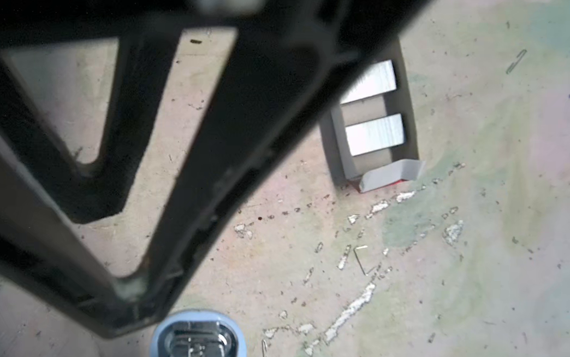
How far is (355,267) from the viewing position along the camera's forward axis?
0.587ft

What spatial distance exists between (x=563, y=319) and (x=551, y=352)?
15mm

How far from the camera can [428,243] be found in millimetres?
188

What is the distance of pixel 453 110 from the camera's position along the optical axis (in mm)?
193

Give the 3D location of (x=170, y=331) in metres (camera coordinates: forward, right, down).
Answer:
(0.101, -0.034, 0.042)

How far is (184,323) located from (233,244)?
0.064 m

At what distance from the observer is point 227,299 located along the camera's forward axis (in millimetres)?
164

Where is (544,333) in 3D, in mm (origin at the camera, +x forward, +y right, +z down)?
(198, 115, 68)

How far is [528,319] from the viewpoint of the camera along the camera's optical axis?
0.646 ft

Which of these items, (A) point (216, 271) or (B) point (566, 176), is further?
(B) point (566, 176)

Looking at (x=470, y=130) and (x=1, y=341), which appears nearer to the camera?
(x=1, y=341)

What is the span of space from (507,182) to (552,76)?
48mm

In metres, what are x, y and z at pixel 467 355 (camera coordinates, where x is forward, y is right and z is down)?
(0.189, 0.081, 0.077)

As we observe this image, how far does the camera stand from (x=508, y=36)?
7.87 inches

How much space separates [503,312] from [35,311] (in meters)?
0.216

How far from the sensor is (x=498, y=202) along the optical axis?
7.71 inches

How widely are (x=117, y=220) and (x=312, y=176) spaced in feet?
0.298

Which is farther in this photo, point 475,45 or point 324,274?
point 475,45

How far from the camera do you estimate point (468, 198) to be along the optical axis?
0.632 ft

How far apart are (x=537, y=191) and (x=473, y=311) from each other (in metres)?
0.059

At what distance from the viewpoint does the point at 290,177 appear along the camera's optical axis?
173 millimetres
